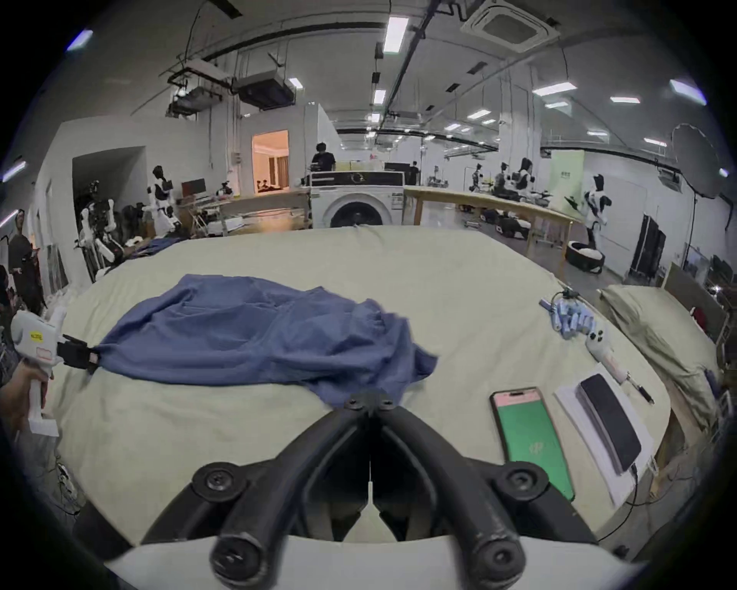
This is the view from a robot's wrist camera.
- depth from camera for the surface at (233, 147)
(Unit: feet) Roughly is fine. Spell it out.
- Fourteen feet.
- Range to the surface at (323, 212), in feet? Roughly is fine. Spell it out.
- Four feet.
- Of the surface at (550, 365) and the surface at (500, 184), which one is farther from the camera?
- The surface at (500, 184).
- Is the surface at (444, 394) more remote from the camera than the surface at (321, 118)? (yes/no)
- No.
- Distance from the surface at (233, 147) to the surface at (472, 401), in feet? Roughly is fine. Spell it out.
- Twenty-three feet.
